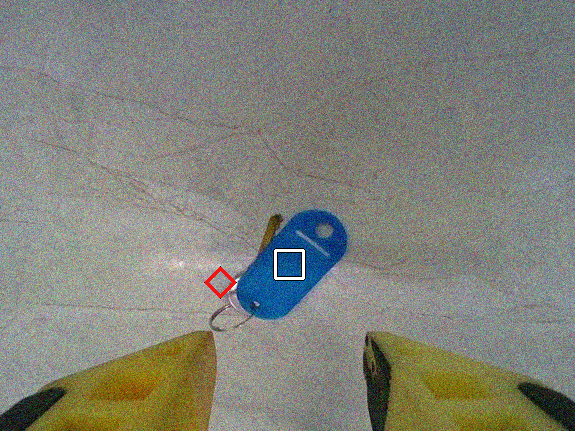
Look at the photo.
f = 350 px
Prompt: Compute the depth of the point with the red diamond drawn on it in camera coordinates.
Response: 134 mm

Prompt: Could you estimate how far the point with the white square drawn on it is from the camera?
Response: 123 mm

